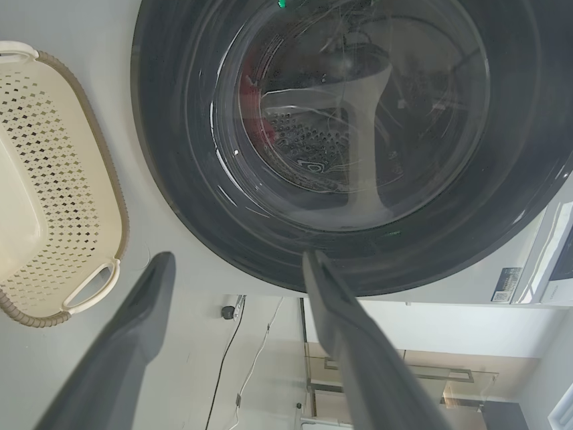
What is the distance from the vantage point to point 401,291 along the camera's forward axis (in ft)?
1.461

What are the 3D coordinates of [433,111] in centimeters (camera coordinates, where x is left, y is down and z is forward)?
(-15.5, -11.0, 37.8)

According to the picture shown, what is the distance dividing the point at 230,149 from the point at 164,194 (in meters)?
0.101

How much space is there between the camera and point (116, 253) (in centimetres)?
43.3

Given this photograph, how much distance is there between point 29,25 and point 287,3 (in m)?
0.277

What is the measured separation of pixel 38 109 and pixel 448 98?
17.85 inches

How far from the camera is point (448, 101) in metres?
0.369

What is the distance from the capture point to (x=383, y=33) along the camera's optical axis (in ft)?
1.116

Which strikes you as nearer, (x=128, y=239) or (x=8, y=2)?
(x=8, y=2)

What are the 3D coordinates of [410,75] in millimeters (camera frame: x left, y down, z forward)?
(-126, -144, 362)

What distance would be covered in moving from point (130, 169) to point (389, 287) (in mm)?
366

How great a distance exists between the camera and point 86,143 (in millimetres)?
372

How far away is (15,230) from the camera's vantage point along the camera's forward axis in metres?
0.392

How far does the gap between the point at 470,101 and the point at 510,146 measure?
0.061 meters

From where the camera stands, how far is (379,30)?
339 mm

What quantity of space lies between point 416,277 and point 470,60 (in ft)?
0.794

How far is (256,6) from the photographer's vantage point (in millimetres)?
323

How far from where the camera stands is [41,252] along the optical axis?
39.4cm

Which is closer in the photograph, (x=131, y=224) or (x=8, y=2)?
(x=8, y=2)

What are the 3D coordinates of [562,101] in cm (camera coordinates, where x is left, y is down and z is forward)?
(-25.0, -10.3, 33.0)
